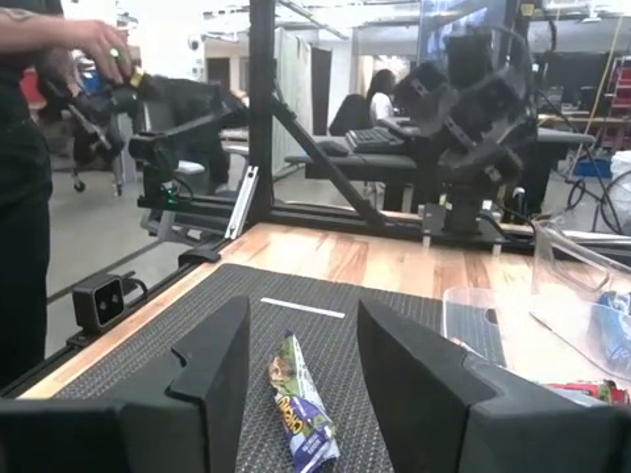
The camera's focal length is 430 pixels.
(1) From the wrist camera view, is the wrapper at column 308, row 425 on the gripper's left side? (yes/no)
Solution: no
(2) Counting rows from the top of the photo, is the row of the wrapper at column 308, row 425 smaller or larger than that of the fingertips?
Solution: larger
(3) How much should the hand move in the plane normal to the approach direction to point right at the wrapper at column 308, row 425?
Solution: 2.0 cm right, 17.2 cm down
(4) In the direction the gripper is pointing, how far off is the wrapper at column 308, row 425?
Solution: about 13.9 cm
